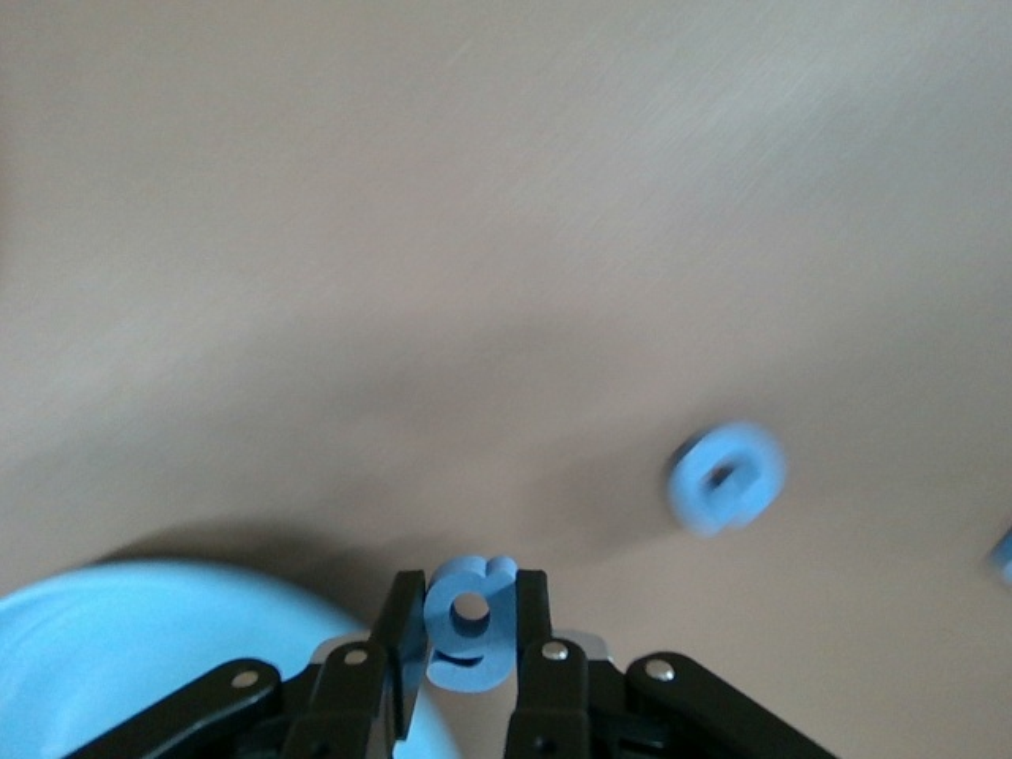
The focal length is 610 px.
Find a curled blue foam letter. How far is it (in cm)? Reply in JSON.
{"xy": [472, 660], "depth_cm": 15.0}
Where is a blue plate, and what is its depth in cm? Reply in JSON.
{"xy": [103, 639], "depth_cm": 20.9}
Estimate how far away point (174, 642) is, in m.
0.21
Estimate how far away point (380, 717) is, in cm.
9.9
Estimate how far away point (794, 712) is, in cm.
21.8
